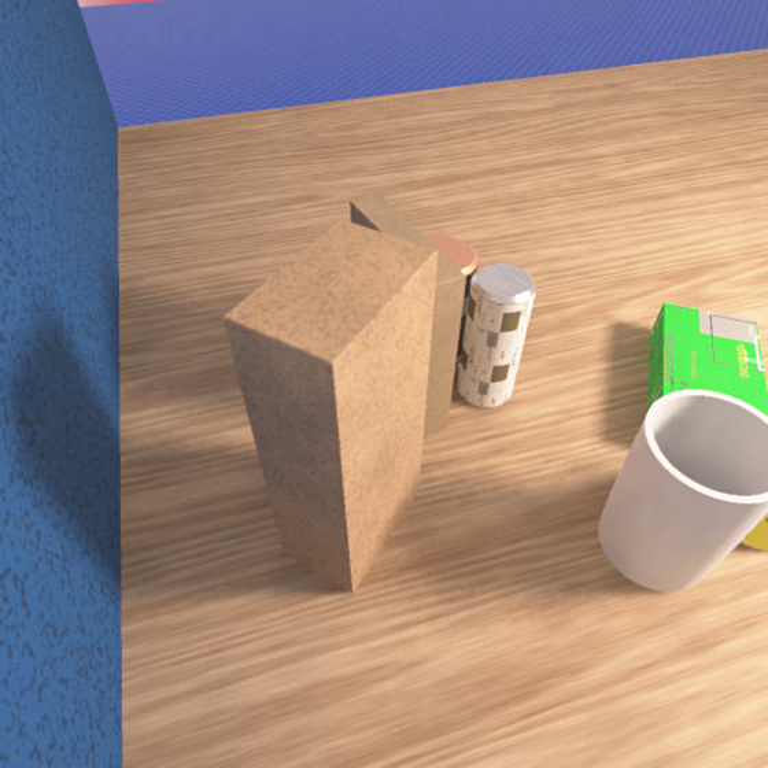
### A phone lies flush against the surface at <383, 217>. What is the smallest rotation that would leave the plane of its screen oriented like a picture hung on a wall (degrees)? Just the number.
90

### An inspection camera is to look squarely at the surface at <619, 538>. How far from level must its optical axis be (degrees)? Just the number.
2

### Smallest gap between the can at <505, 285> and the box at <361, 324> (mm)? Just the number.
110

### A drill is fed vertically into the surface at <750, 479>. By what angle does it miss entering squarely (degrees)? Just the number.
89

